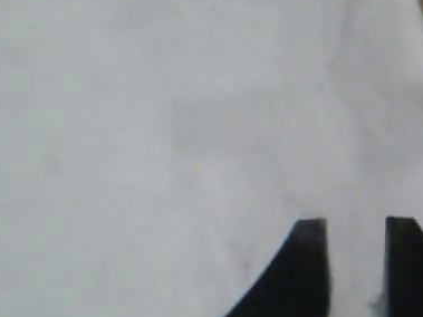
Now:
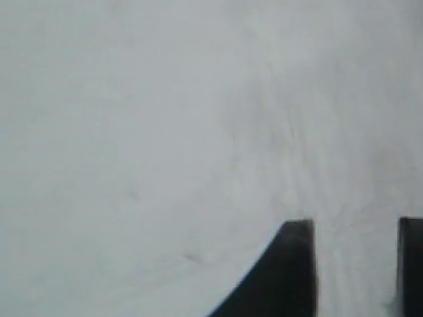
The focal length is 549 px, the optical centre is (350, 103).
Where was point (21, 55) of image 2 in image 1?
out of view
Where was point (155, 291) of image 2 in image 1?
out of view
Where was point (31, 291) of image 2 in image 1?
out of view
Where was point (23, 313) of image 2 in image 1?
out of view
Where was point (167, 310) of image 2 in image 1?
out of view
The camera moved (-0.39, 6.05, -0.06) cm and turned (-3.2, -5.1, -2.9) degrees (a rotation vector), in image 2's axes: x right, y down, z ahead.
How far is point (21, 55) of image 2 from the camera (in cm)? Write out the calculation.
Match in image 1: out of view, so can't triangulate
Depth by eye ≈ 30.9 cm
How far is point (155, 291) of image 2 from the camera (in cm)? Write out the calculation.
Match in image 1: out of view, so can't triangulate
Depth by eye ≈ 27.5 cm
